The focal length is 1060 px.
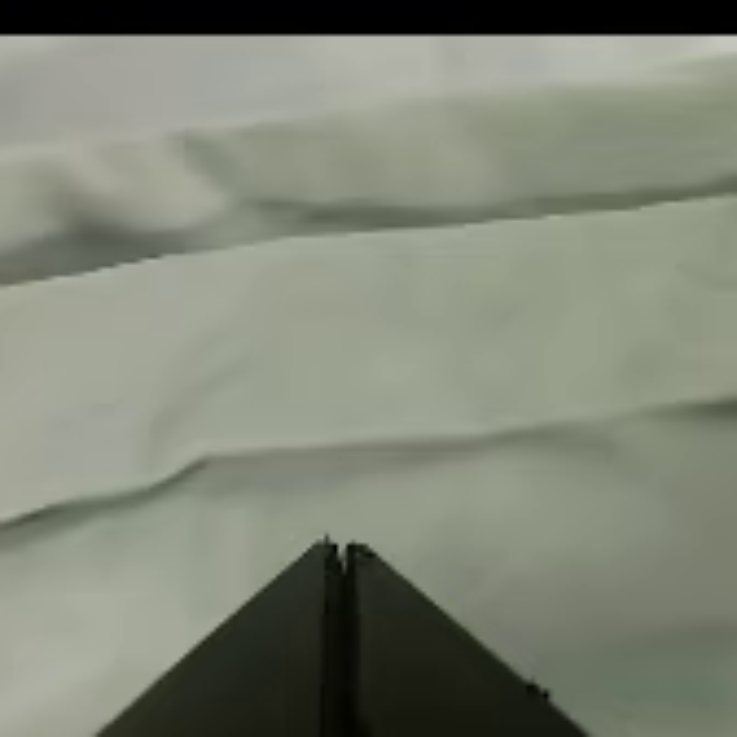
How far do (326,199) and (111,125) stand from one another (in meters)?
0.06

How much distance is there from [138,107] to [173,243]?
0.03 metres

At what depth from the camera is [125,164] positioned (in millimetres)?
252

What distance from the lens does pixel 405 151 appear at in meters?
0.30

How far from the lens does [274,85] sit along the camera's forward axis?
274 mm

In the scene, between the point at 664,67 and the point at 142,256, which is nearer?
the point at 142,256

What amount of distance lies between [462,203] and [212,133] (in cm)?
8.0

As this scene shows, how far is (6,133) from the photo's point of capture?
9.29 inches

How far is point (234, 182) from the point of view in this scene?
26.9cm

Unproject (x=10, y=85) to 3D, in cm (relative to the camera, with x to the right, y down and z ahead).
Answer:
(-7.9, -6.3, 23.7)

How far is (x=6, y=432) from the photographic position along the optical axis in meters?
0.24

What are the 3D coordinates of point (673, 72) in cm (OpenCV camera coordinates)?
(10.0, -9.8, 35.3)

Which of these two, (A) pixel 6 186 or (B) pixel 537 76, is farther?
(B) pixel 537 76

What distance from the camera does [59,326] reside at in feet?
0.80

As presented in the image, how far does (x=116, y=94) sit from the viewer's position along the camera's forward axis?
25.0 cm

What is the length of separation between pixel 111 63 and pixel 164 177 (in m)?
0.03

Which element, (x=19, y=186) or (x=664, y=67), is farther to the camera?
(x=664, y=67)

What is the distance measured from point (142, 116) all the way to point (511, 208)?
117mm

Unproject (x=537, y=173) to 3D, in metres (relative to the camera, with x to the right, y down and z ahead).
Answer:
(0.051, -0.059, 0.324)

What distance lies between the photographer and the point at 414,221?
0.986 feet

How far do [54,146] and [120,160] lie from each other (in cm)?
1.6
